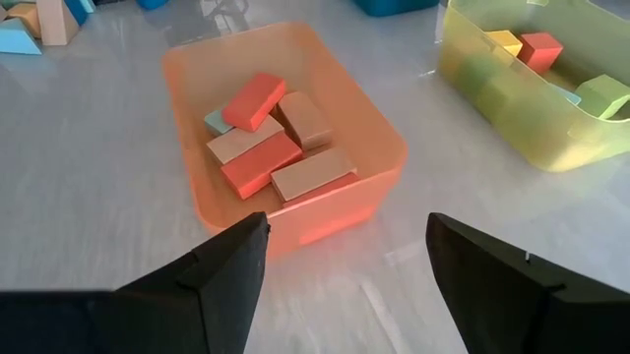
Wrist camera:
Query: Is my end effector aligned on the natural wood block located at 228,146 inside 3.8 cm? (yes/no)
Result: no
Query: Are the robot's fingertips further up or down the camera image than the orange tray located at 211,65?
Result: In the camera image, the robot's fingertips appear further down.
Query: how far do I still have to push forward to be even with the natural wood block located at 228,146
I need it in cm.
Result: About 15.7 cm, forward only.
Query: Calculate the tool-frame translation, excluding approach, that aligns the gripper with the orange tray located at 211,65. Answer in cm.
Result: It's 10.1 cm to the left and 4.9 cm up in the gripper's frame.
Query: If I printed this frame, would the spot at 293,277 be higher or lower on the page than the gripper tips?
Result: The spot at 293,277 is lower in the frame.
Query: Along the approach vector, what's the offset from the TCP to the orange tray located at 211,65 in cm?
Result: 19.6 cm along the approach axis.
